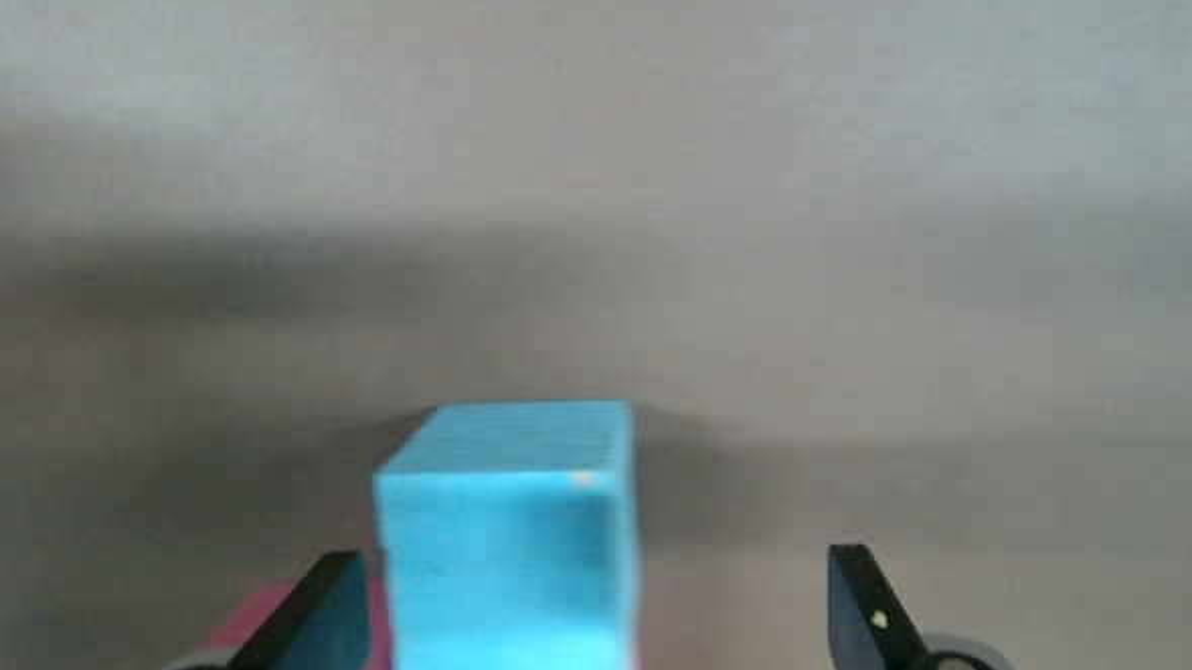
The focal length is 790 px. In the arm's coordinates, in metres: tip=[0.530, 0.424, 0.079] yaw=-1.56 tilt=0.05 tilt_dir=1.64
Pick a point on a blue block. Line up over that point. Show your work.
Blue block: pixel (506, 503)
Spot straight below the gripper: (609, 520)
Offset right in the image ~ -0.024 m
Offset up in the image ~ 0.005 m
Image right, in the arm's axes = (cos(yaw), sin(yaw)) = (cos(-1.56), sin(-1.56)) = (0.011, -1.000)
Image up, in the arm's axes = (-sin(yaw), cos(yaw)) = (1.000, 0.011)
Move = offset right * image right + offset up * image up = -0.024 * (0.011, -1.000) + 0.005 * (1.000, 0.011) = (0.005, 0.024) m
Goal = tip + move = (0.530, 0.424) + (0.005, 0.024) = (0.535, 0.448) m
Distance to move = sqrt(0.005**2 + 0.024**2) = 0.025 m
Lined up before moving (within 0.02 m)? 0.025 >= 0.02, so no
